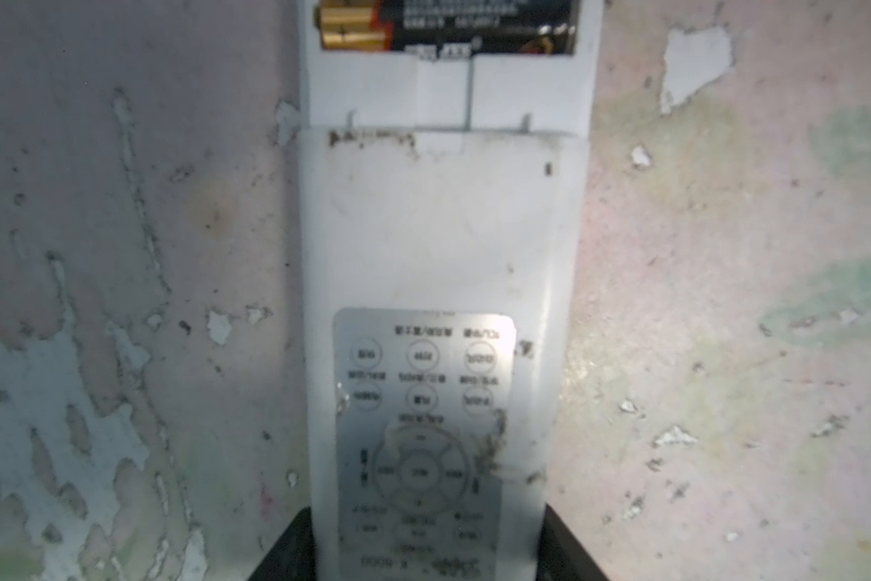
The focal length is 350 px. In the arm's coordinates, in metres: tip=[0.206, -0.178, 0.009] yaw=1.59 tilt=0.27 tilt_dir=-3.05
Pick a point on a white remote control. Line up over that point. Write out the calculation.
White remote control: pixel (443, 153)
Going straight down, the gripper lands at: (418, 510)
Offset right in the picture ≈ 0.005 m
Offset up in the picture ≈ 0.082 m
Picture right, in the arm's axes = (cos(yaw), sin(yaw)) = (cos(1.59), sin(1.59)) = (-0.019, 1.000)
Picture up, in the arm's axes = (-sin(yaw), cos(yaw)) = (-1.000, -0.019)
Move = offset right * picture right + offset up * picture up = 0.005 * (-0.019, 1.000) + 0.082 * (-1.000, -0.019) = (-0.082, 0.003) m
Target = tip + move = (0.206, -0.178) + (-0.082, 0.003) = (0.124, -0.175) m
Length of the move = sqrt((-0.082)^2 + 0.003^2) = 0.082 m
Lined up before the move (within 0.02 m)? 0.082 >= 0.02, so no
